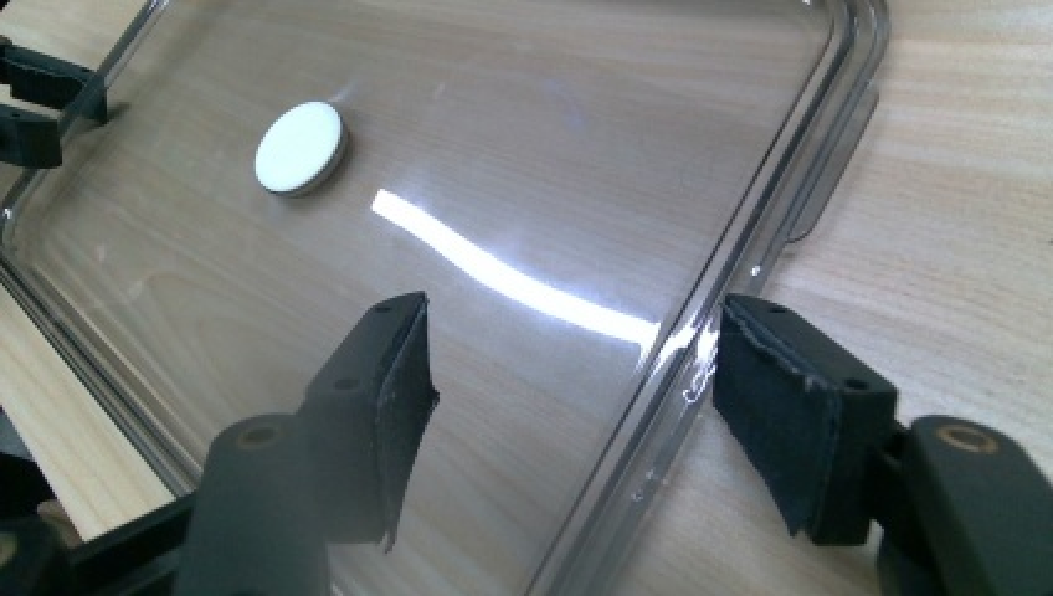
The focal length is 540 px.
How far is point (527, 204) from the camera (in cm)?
14.9
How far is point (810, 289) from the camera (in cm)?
11.3
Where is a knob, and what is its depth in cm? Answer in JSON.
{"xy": [299, 147], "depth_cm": 18.4}
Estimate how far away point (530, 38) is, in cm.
17.3
